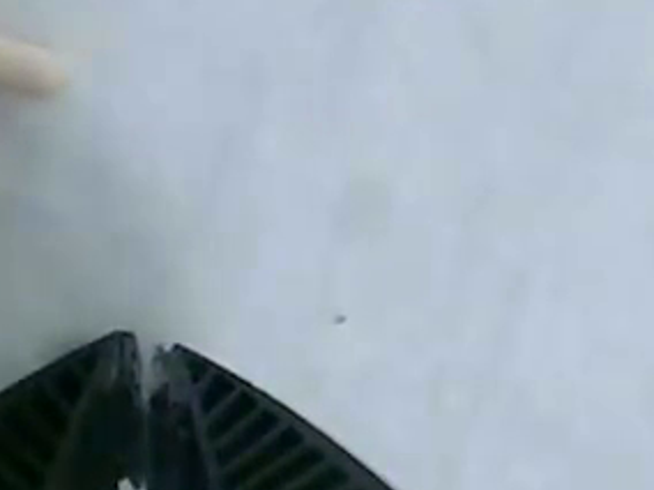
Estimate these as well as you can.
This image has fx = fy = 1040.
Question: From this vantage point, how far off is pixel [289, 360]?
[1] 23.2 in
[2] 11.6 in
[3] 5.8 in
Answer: [3] 5.8 in

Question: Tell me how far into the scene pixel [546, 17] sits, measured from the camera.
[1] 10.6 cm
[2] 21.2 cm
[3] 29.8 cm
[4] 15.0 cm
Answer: [4] 15.0 cm

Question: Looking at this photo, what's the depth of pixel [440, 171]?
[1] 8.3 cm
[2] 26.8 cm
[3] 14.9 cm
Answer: [3] 14.9 cm

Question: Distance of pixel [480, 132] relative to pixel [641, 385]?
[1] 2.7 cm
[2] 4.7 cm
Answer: [2] 4.7 cm

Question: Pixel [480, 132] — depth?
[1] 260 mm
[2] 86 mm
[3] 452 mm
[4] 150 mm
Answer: [4] 150 mm

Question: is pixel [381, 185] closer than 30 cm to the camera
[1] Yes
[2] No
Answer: [1] Yes

